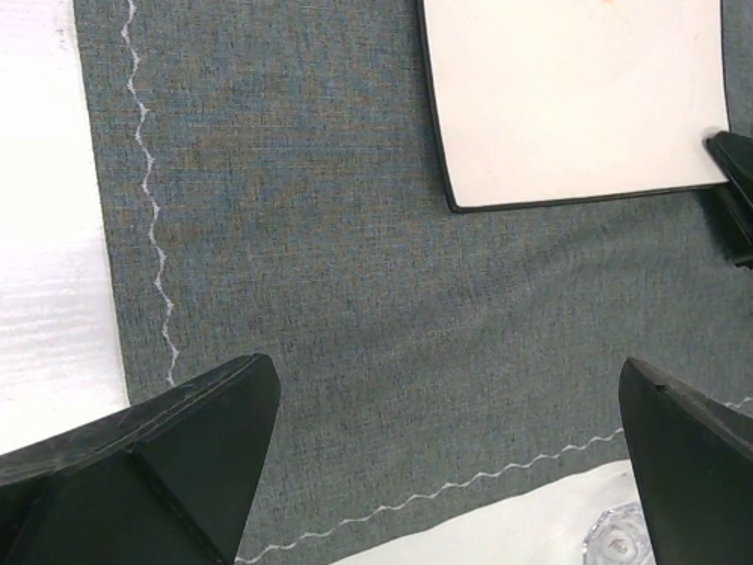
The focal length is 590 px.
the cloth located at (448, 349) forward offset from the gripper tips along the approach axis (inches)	4
